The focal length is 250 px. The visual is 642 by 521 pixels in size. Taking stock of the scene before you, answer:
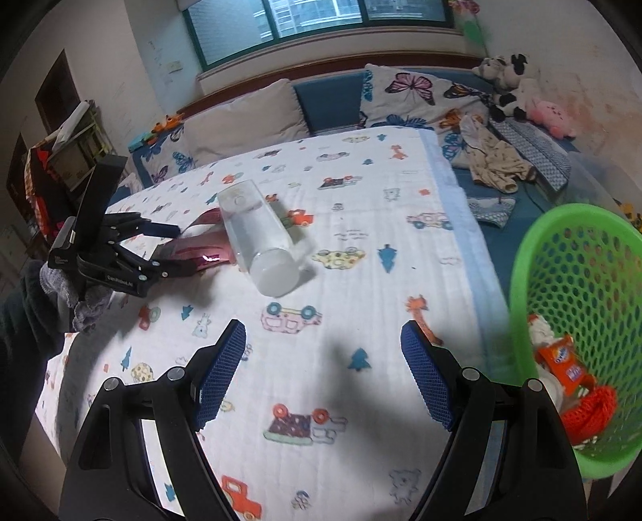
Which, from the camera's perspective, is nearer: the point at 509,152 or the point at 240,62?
the point at 509,152

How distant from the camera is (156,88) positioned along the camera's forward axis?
1020 mm

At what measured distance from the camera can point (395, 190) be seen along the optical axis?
28.5 cm

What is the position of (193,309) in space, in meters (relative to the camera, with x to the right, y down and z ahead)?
(-0.135, 0.053, 0.229)

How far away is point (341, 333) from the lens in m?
0.182

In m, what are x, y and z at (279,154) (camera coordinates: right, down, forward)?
(-0.083, -0.199, 0.438)

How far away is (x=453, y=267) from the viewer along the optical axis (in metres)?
0.196

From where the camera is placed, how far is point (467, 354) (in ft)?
0.476

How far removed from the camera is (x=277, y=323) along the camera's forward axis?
200mm

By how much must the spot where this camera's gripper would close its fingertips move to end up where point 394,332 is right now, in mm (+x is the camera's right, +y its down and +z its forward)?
(52, 18, 44)

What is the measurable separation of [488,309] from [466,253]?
60mm

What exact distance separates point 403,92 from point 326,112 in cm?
37.2

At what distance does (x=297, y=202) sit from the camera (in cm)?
31.0

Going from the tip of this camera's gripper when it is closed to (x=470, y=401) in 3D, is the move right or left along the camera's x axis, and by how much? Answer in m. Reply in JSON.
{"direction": "right", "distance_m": 0.045}

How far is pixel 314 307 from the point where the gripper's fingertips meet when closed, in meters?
0.074

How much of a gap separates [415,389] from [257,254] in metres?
0.161

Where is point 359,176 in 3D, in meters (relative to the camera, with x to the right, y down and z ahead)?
(0.050, -0.111, 0.322)

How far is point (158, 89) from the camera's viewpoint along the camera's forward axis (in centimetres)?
103.7

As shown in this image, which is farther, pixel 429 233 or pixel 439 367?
pixel 429 233

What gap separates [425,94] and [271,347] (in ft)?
3.546

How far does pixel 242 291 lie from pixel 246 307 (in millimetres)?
20

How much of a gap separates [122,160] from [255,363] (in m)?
0.214

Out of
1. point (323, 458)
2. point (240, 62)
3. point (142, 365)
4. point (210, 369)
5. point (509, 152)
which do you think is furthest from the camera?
point (240, 62)

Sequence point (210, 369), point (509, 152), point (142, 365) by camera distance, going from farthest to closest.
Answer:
point (509, 152) > point (142, 365) > point (210, 369)

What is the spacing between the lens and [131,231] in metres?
0.226

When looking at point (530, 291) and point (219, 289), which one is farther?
point (219, 289)

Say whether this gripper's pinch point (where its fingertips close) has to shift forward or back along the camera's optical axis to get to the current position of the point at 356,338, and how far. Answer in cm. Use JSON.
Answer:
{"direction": "forward", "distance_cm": 4.7}
